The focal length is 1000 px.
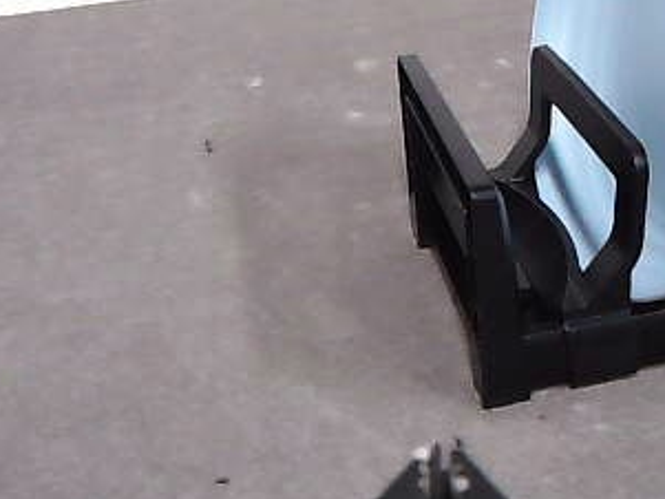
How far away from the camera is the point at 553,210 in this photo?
0.365m

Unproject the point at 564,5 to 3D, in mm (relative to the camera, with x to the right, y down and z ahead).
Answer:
(92, -97, 395)

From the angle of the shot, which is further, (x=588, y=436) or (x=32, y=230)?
(x=32, y=230)

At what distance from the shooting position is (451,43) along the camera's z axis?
0.588 meters

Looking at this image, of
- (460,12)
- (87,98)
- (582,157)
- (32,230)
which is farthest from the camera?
(460,12)

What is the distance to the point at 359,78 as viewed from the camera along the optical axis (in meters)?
0.558

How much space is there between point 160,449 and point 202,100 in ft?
0.909

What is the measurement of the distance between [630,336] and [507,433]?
0.169 feet

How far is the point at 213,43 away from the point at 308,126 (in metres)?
0.147

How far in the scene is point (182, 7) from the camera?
69.6 centimetres

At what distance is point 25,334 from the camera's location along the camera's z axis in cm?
38.2

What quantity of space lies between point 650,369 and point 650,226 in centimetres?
4.7

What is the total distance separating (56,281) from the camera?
0.412m

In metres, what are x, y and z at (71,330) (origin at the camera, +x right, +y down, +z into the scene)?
(-0.095, 0.030, 0.381)

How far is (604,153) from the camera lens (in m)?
0.315

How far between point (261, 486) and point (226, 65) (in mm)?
349

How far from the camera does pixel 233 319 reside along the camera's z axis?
0.374m

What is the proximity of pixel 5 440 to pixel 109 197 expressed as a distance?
16.1 centimetres

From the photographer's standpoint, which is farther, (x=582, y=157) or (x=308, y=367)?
(x=582, y=157)

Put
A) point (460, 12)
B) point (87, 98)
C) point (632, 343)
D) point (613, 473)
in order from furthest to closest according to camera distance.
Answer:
point (460, 12)
point (87, 98)
point (632, 343)
point (613, 473)

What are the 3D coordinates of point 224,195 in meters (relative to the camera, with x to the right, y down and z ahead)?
(-0.048, -0.024, 0.457)

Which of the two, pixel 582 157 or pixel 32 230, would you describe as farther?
pixel 32 230

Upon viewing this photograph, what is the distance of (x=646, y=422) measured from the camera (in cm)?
29.8
